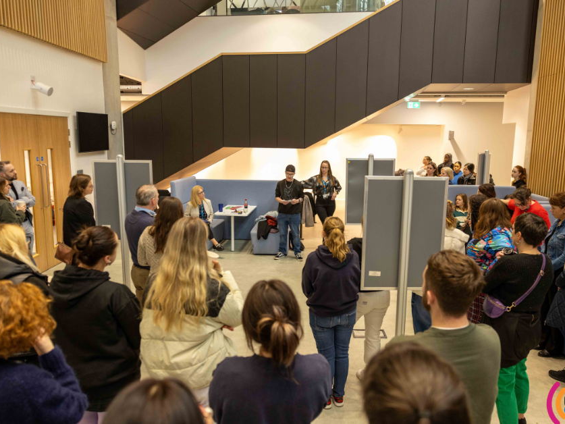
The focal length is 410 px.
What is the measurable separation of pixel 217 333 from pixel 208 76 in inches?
317

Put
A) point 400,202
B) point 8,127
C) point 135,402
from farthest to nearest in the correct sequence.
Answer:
1. point 8,127
2. point 400,202
3. point 135,402

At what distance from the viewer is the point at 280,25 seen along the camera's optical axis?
11199 mm

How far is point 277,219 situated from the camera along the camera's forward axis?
7227mm

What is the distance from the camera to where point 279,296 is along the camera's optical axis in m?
1.39

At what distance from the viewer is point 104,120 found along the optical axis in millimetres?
8087

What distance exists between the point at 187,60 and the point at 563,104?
9.24 m

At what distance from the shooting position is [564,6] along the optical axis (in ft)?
21.9

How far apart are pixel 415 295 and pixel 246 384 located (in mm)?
2456

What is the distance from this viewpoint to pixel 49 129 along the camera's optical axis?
668 cm

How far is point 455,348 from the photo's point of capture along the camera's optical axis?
1458mm

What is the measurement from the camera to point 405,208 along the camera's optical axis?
2.93 meters

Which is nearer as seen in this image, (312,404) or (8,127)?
(312,404)

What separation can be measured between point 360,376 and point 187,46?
1063 centimetres

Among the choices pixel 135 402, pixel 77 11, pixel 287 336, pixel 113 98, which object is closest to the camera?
pixel 135 402

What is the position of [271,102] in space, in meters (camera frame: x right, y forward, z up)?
(-0.24, 9.00, 2.39)

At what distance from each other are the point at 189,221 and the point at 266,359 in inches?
33.4

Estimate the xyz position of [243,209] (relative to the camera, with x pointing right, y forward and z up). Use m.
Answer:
(-0.75, 7.96, 0.05)

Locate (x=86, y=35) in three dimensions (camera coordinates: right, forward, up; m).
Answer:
(-3.50, 7.57, 3.17)

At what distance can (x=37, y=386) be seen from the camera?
4.31ft

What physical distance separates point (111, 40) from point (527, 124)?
849 centimetres

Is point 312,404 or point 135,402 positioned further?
point 312,404

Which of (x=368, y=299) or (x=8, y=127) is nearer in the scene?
(x=368, y=299)
